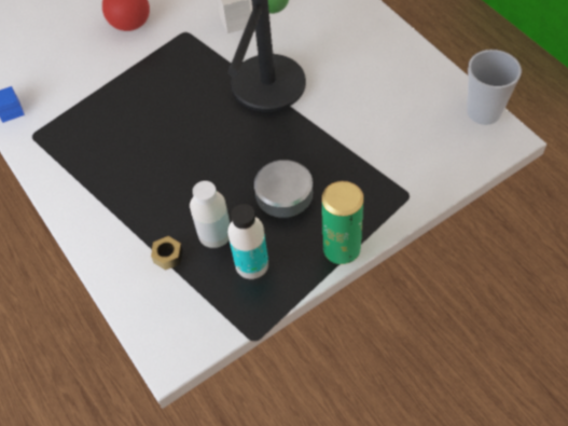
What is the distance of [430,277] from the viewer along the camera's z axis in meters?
1.820

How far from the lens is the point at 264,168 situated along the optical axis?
3.650ft

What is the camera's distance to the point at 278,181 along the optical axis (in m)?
1.098

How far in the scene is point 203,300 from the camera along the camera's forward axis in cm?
103.9

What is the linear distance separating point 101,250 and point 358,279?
2.840 ft

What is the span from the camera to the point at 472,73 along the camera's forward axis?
1109 mm

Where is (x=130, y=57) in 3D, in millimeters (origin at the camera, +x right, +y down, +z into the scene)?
(-261, -266, 1303)

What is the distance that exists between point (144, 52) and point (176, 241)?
0.405 meters

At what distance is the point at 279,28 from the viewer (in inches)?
52.12

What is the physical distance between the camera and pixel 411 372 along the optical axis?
5.548 feet

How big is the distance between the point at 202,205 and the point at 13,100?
0.411 m

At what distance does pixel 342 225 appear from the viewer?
967 mm

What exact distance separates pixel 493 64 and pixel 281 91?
33.8cm

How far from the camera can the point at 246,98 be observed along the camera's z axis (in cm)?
121.8

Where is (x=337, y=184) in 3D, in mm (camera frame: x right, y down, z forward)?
(70, -36, 968)

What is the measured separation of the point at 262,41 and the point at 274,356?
2.720 feet

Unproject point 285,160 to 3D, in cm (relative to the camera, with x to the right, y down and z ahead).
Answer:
(0.2, -7.9, 112.3)
